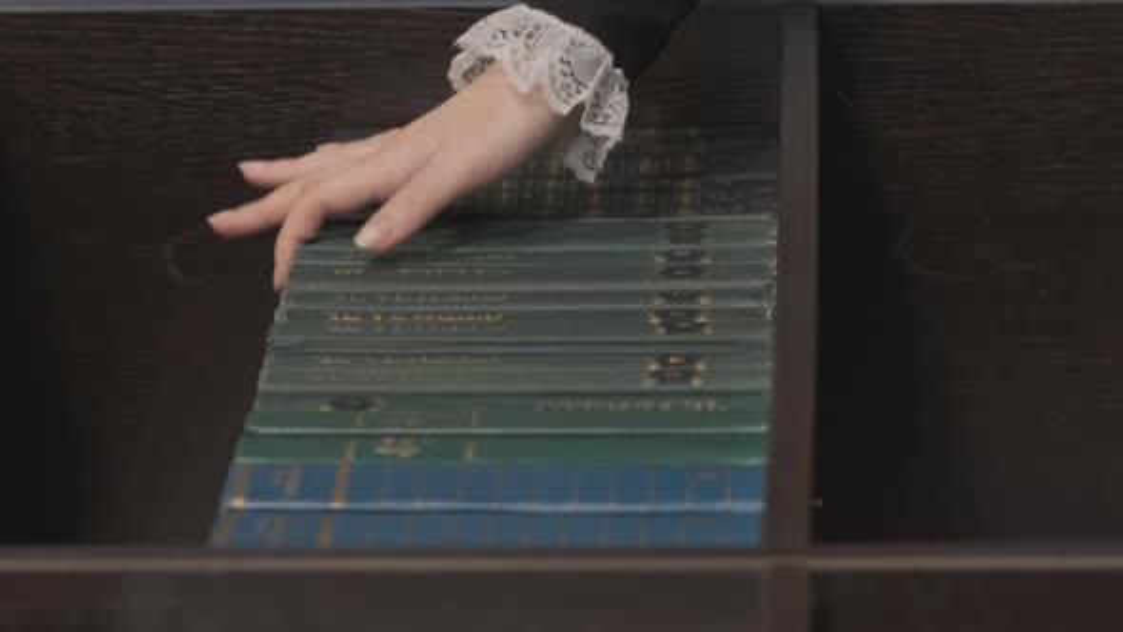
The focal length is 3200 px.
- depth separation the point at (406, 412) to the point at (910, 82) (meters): 0.29
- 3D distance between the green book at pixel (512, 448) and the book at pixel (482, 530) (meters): 0.06
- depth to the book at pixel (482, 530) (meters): 1.22
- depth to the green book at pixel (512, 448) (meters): 1.26
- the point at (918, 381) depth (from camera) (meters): 1.66
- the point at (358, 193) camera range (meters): 1.43
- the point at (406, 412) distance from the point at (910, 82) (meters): 0.41
